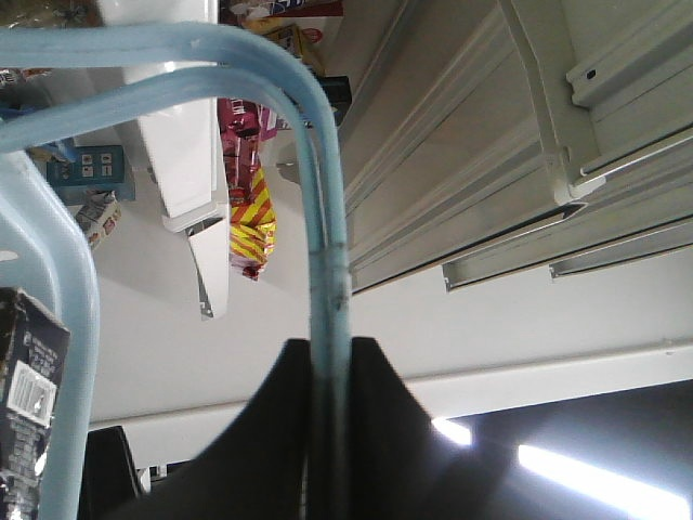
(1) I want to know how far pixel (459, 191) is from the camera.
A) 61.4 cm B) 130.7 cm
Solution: A
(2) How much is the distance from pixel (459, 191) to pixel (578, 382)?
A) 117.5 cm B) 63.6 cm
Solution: A
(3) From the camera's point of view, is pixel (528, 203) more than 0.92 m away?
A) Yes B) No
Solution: B
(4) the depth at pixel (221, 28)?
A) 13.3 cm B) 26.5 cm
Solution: A
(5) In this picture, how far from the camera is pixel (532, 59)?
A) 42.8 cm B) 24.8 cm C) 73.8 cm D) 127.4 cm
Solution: A
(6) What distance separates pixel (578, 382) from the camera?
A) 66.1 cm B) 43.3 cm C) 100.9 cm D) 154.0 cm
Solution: D
